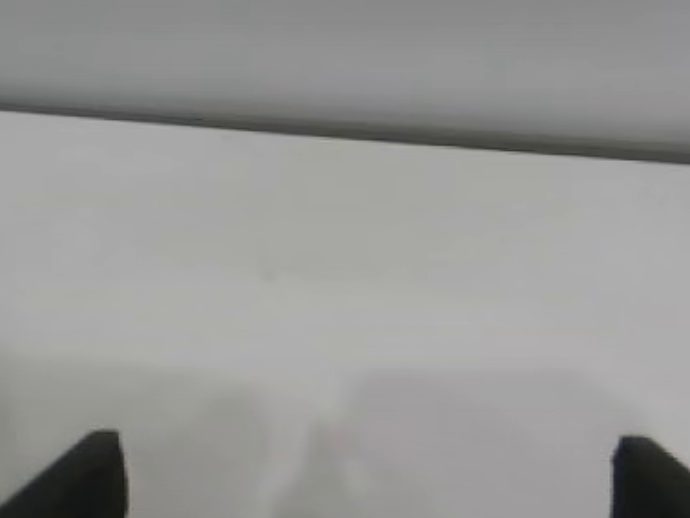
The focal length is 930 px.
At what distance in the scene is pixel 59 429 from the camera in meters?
0.30

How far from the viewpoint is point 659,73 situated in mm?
355

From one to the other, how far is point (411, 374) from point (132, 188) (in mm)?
124

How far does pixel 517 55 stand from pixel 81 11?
0.17m

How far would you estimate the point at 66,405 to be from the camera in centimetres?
30.2

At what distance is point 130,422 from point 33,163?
0.374 feet

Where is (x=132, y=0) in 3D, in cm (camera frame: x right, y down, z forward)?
(-8.3, -10.1, 37.0)

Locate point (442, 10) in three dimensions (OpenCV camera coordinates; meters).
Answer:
(0.036, -0.092, 0.345)

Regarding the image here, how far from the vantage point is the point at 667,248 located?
0.957 ft

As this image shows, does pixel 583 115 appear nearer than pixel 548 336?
No

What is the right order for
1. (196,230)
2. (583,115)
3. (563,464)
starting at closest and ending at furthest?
(563,464)
(196,230)
(583,115)

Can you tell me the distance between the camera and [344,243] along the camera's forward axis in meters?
0.31

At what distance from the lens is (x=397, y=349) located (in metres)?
0.29

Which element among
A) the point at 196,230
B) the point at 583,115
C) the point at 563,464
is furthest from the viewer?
the point at 583,115

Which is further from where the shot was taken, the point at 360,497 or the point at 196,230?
the point at 196,230

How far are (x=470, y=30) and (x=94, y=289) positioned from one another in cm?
16.6

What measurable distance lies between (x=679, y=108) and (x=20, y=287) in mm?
257

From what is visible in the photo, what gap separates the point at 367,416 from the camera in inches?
11.25

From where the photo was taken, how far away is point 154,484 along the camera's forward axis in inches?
11.38

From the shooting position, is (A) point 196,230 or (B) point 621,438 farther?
(A) point 196,230

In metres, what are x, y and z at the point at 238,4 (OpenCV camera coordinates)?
(-0.041, -0.098, 0.360)

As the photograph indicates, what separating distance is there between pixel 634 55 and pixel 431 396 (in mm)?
158

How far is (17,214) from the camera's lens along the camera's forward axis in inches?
13.48
